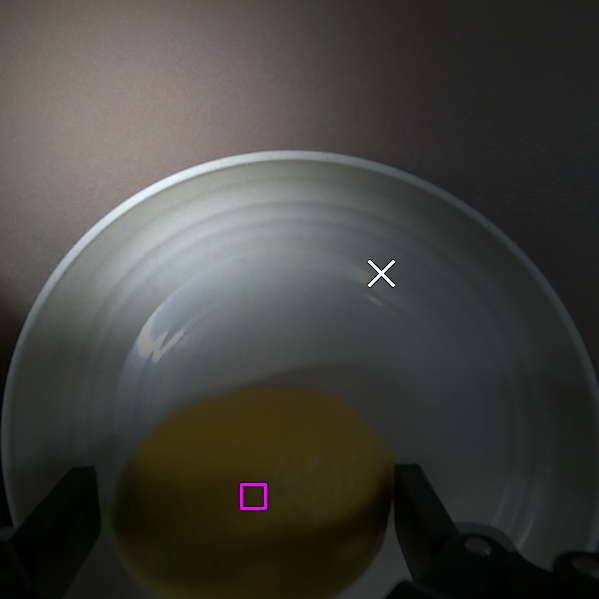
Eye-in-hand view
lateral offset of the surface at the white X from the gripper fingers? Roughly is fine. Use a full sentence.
In the left-right direction, the surface at the white X is displaced from the claw by 5 cm to the right.

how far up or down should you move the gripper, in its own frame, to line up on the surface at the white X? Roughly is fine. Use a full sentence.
Aligning the fingers with the surface at the white X, as seen in the wrist camera, takes a vertical move of 6 cm up.

